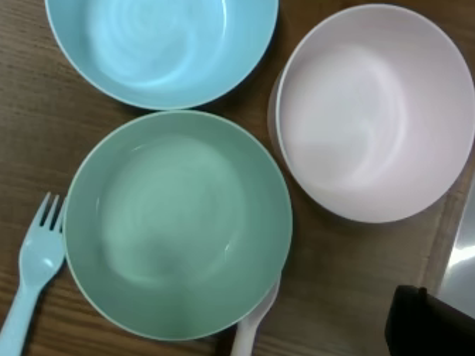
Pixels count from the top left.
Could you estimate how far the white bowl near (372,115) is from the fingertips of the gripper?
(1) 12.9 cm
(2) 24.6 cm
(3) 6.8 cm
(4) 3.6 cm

2

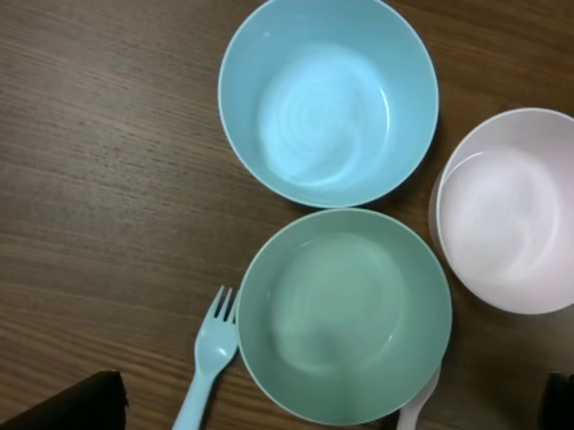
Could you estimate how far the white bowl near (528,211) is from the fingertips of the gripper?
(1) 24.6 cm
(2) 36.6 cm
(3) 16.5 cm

1

